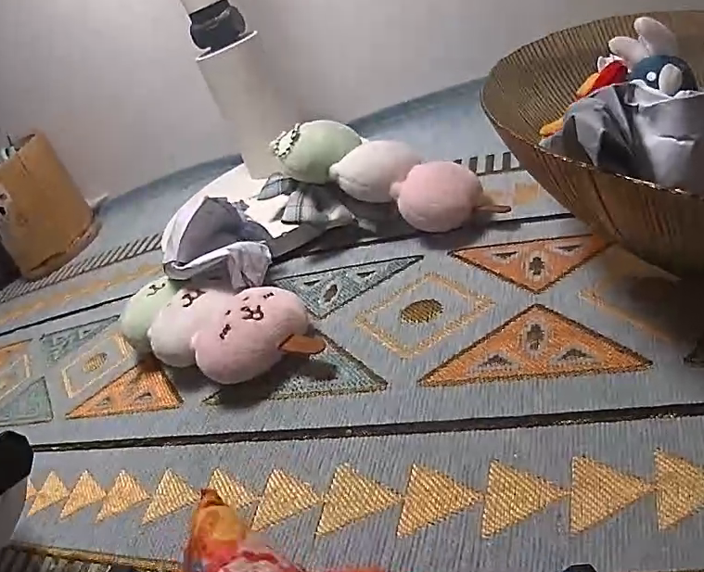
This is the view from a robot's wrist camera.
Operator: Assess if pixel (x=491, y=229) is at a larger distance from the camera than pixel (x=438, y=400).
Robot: yes
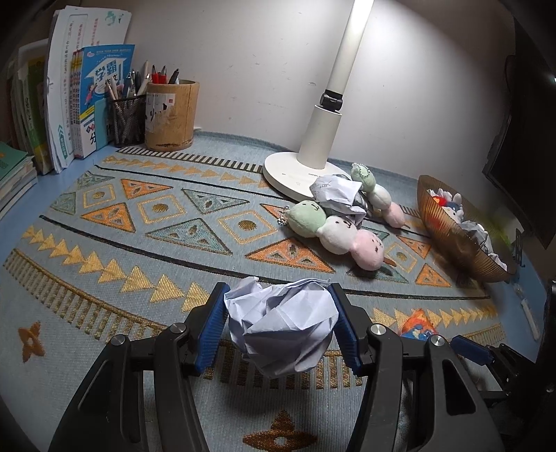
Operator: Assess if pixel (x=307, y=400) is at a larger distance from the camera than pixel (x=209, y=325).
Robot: yes
